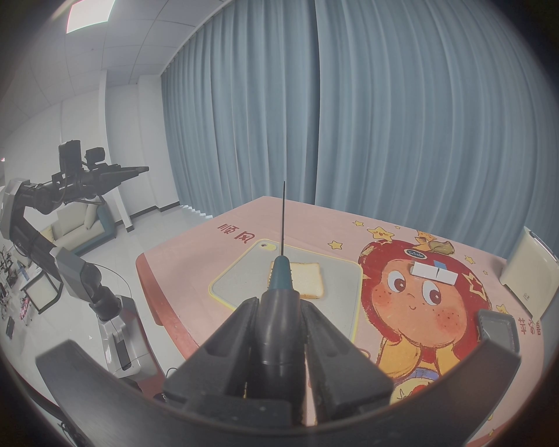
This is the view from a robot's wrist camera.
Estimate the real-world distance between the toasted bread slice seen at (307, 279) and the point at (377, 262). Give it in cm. Around 17.4 centimetres.
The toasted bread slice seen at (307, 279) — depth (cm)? Roughly 25.7 centimetres from the viewpoint.
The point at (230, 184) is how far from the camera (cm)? The depth is 162.9 centimetres.
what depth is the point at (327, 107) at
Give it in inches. Estimated at 30.6 inches.
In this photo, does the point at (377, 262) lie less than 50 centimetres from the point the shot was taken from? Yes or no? yes
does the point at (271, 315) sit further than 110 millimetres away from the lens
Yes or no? no
